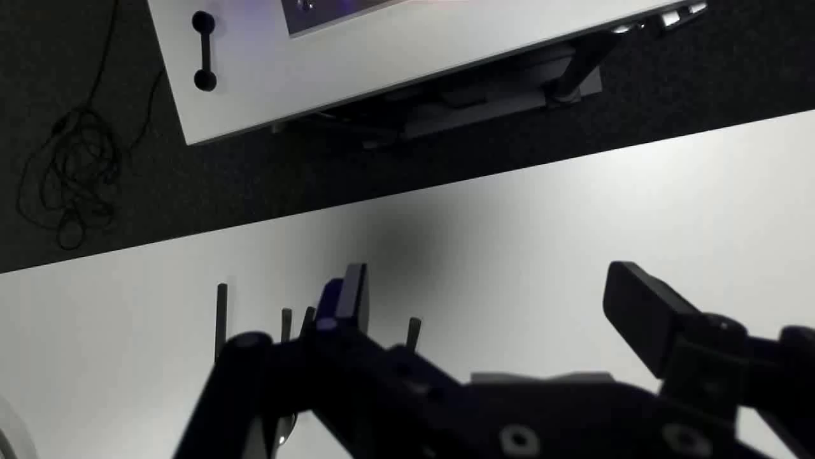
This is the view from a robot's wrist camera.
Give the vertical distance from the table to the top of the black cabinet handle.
2.2 cm
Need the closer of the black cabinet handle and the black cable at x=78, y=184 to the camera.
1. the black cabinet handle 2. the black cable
1.
